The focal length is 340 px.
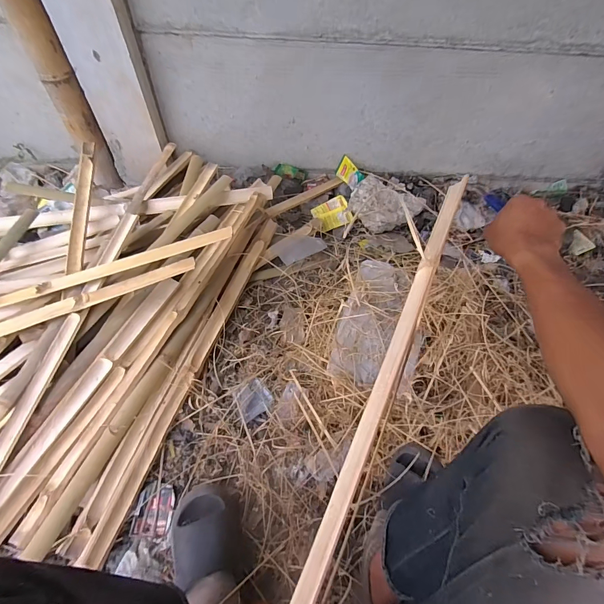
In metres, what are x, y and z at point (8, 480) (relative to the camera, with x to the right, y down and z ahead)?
(-0.555, 0.338, 0.635)

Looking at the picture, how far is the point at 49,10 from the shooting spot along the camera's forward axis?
78.9 cm

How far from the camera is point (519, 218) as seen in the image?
18.40 inches

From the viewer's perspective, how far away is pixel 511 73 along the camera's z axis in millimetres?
932

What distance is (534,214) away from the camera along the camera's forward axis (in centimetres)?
46.5

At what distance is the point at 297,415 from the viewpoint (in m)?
0.752

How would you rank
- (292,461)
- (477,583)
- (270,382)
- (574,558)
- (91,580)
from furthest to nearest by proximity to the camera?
1. (270,382)
2. (292,461)
3. (91,580)
4. (477,583)
5. (574,558)

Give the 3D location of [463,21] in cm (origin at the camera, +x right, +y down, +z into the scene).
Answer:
(40.6, -70.4, 84.1)

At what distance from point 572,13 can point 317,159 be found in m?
0.723

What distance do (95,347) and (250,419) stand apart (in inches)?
15.08

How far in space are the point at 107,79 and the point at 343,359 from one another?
971 millimetres

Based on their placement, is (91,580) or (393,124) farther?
(393,124)

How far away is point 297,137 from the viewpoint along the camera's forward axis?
3.574 feet

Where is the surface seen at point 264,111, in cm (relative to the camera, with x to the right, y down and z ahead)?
(-11.4, -58.0, 102.2)

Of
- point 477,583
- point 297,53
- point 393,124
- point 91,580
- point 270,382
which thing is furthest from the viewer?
point 393,124

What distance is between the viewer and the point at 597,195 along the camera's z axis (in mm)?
1160

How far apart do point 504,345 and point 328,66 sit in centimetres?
87.0

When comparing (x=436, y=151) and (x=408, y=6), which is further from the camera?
(x=436, y=151)

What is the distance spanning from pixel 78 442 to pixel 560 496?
792 mm

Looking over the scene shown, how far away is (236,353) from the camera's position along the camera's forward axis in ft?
2.760

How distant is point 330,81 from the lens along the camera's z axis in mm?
956

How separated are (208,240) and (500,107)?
955mm

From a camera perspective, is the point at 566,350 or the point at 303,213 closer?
the point at 566,350
